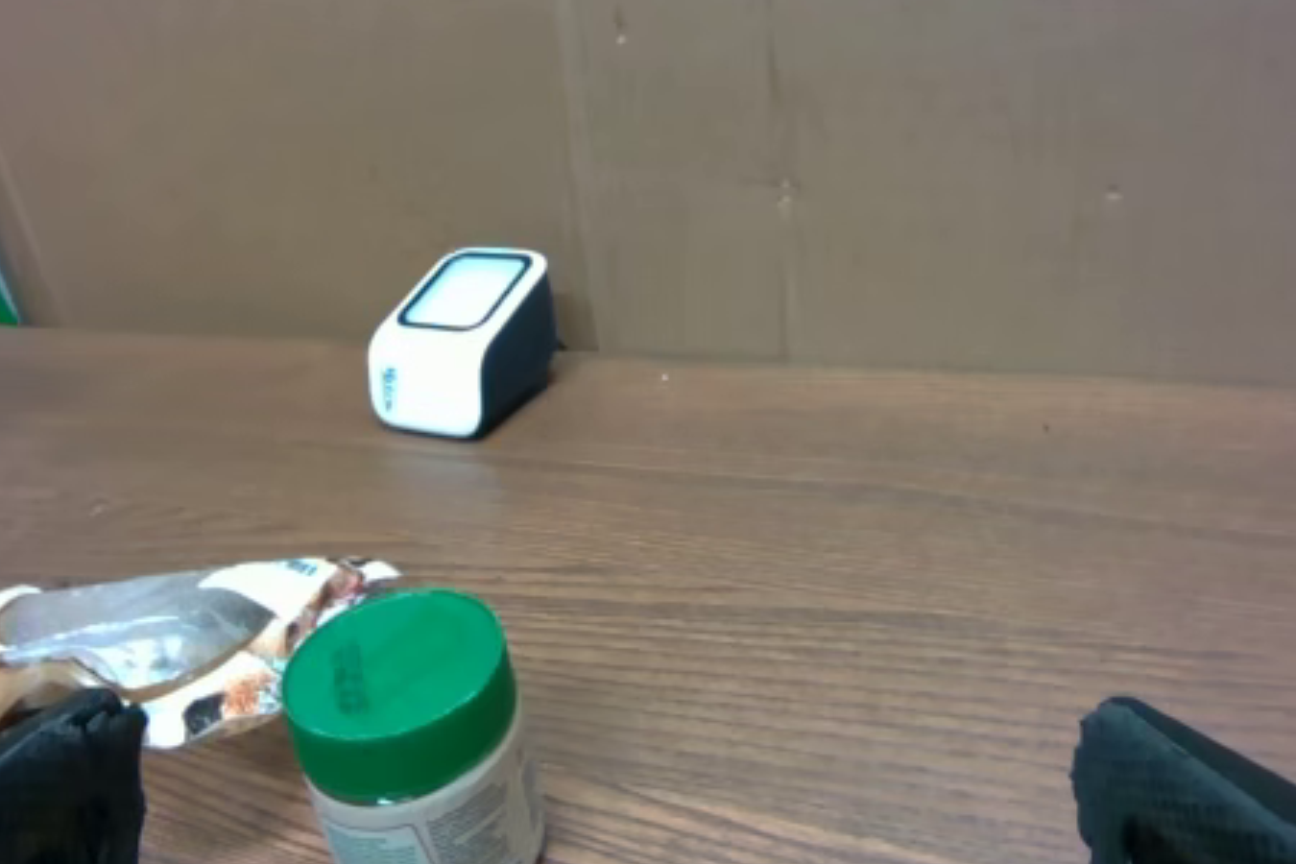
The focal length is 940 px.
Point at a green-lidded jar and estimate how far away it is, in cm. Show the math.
Location: (398, 686)
Endpoints: (310, 787), (522, 734)
Size in the image = √((522 − 310)² + (787 − 734)²) = 219 px
True size ≈ 6.0 cm
Depth = focal length × true size / size in the image = 940 × 6.0 / 219 = 25.8 cm
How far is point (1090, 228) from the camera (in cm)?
54.6
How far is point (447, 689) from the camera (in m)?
0.259
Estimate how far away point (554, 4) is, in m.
0.608
